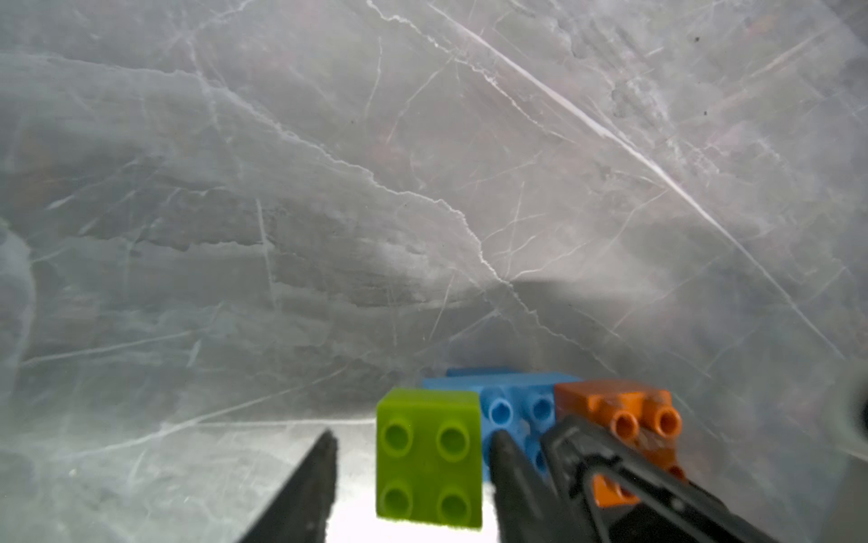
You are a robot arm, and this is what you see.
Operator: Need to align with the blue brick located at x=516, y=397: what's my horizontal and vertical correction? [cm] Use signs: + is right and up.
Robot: 3.4, 0.4
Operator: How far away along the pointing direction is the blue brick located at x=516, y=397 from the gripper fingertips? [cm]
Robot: 1.4
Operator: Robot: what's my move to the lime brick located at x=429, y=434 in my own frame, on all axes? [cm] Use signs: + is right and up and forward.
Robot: 0.3, 1.7, -0.9
